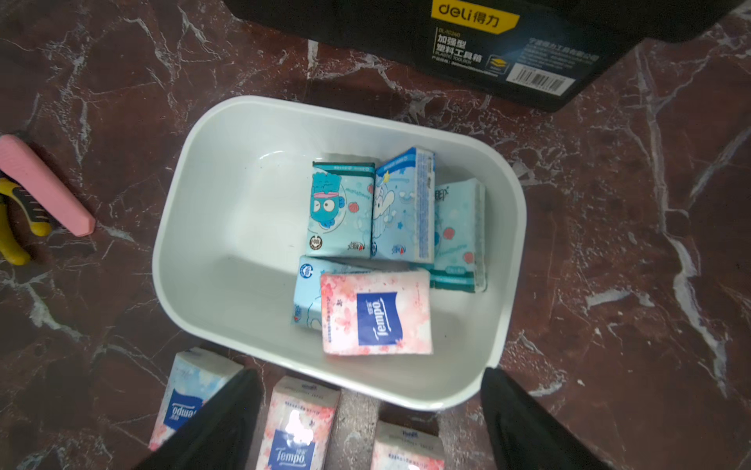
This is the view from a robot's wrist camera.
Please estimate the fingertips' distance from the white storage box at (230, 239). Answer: The white storage box is 20.7 cm away.
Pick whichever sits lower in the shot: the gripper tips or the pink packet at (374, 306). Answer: In the shot, the gripper tips appear lower than the pink packet at (374, 306).
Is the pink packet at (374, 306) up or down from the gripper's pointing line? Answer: In the gripper's frame, the vertical direction toward the pink packet at (374, 306) is down.
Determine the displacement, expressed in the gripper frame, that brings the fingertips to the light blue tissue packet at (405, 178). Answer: Go 2.4 cm to the right, 3.6 cm up and 11.7 cm forward.
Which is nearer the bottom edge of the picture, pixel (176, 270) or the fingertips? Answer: The fingertips are closer to the bottom edge than pixel (176, 270).
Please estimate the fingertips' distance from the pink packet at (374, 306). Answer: Around 8.0 cm to the pink packet at (374, 306).
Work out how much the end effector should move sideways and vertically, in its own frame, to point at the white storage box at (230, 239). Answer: Aligning the claw with the white storage box at (230, 239) in the gripper's frame takes 13.2 cm to the left and 3.0 cm down.
